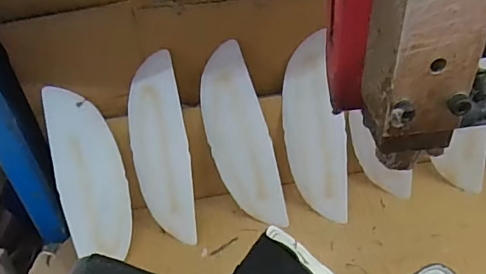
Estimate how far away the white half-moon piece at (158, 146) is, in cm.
54.1
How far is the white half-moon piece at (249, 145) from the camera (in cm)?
54.0
